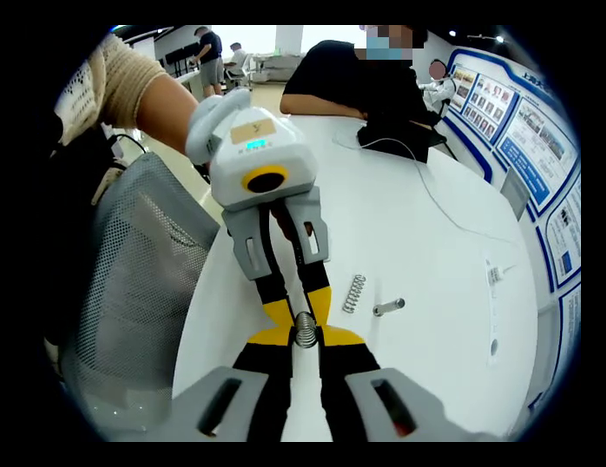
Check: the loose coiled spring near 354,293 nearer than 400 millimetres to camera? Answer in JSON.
{"value": true}

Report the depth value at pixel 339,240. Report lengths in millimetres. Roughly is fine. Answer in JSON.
{"value_mm": 271}

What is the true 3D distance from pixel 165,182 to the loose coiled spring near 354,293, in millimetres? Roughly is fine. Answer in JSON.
{"value_mm": 287}

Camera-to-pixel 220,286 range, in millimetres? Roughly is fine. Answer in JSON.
{"value_mm": 219}

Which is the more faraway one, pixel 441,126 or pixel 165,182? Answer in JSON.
{"value": "pixel 441,126"}

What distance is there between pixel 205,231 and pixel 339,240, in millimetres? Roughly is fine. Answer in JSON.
{"value_mm": 204}

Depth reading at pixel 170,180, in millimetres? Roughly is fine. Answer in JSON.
{"value_mm": 177}

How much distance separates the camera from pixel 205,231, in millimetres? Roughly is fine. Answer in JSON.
{"value_mm": 248}

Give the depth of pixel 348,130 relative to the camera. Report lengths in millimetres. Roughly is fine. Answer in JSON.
{"value_mm": 463}

